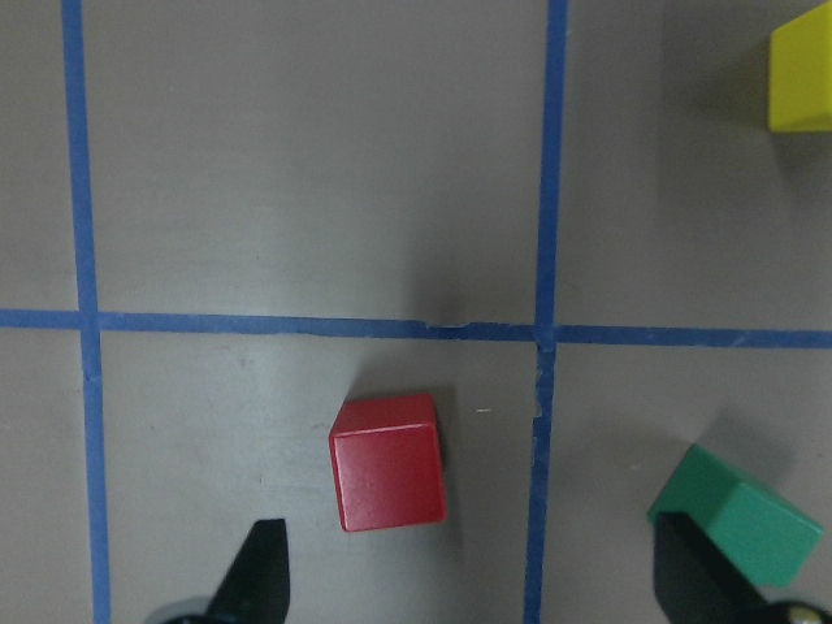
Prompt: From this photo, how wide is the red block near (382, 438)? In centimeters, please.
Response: About 4.8 cm

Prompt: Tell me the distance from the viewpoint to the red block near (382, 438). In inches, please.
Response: About 10.7 in

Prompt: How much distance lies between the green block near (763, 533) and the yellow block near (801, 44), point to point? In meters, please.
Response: About 0.225 m

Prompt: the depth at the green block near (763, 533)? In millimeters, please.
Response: About 278 mm

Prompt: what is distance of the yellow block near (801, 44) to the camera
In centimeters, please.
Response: About 27.2 cm

